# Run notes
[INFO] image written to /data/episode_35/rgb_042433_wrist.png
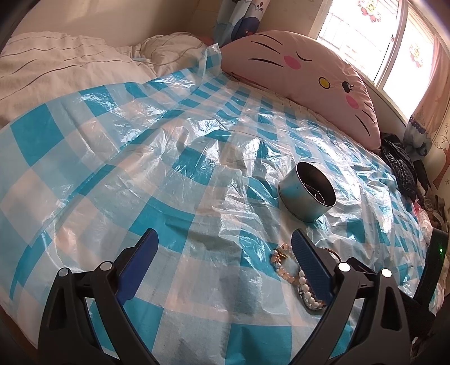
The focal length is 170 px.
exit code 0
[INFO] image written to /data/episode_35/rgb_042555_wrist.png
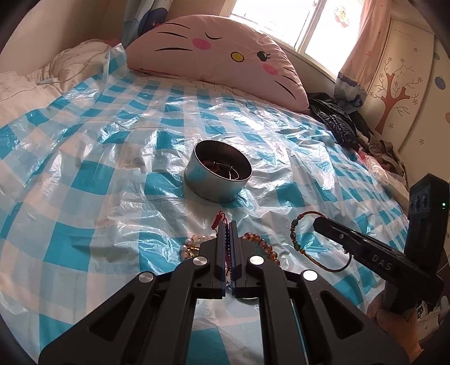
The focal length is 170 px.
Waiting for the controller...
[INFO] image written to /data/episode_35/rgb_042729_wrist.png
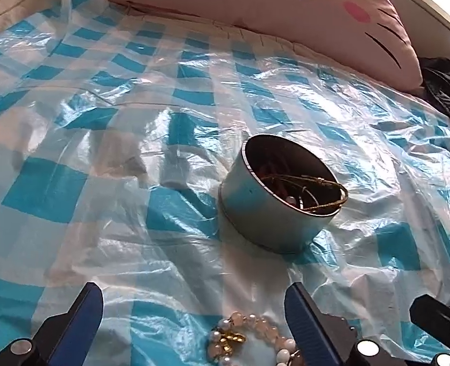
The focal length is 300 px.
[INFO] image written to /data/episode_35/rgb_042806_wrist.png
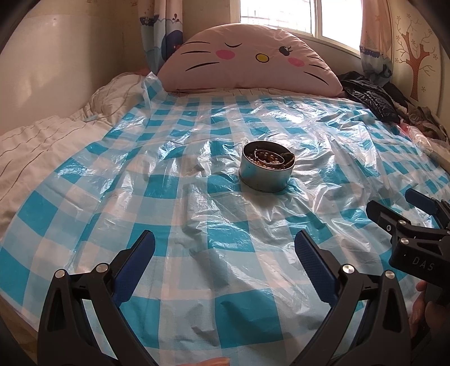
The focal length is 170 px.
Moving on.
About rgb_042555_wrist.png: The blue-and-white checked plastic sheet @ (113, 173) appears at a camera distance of 21 centimeters.
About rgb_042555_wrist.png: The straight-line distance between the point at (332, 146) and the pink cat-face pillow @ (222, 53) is 73 centimeters.
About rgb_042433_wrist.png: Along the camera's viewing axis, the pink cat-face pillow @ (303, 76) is 69 centimeters out.
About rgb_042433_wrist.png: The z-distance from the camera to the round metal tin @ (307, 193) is 23 centimeters.
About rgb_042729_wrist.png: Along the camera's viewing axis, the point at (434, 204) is 37 centimeters out.
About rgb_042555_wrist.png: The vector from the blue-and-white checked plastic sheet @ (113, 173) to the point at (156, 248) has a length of 13 centimeters.
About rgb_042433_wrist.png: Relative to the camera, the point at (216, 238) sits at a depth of 18 centimeters.
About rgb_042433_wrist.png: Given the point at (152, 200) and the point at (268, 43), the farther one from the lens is the point at (268, 43).
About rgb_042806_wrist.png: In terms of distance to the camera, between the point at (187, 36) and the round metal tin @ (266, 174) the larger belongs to the point at (187, 36).
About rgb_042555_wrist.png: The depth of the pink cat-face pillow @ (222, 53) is 69 centimeters.
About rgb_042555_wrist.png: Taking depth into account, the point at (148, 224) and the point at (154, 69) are 81 centimeters apart.
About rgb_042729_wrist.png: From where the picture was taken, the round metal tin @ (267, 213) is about 22 centimeters away.
